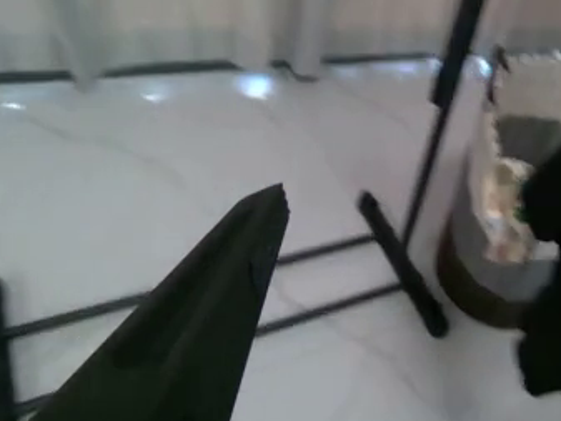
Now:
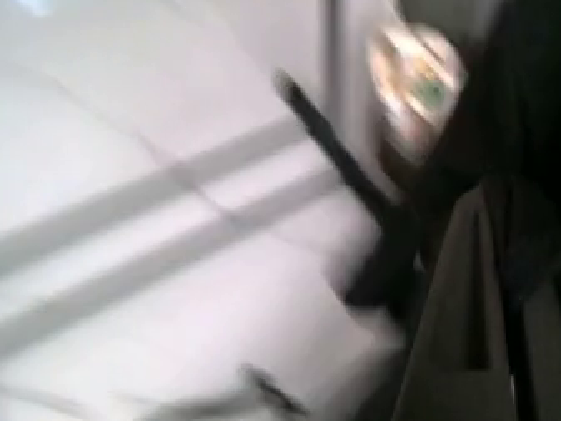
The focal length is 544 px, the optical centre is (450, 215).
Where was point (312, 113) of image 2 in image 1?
[385, 228]
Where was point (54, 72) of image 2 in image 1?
[166, 161]
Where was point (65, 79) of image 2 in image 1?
[175, 167]
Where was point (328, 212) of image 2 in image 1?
[391, 318]
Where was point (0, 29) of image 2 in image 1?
[130, 120]
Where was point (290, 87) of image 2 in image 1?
[369, 201]
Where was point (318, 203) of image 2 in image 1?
[382, 309]
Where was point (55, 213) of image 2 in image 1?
[144, 283]
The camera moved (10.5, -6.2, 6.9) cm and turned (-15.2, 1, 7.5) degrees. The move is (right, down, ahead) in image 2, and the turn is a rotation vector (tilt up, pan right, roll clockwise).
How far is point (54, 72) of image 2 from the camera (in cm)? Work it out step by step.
Same point in image 1: (166, 161)
Lens distortion: too large to triangulate
Depth by eye ≈ 109.5 cm
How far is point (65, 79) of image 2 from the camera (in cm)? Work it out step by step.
Same point in image 1: (175, 167)
Lens distortion: too large to triangulate
Depth by eye ≈ 109.1 cm
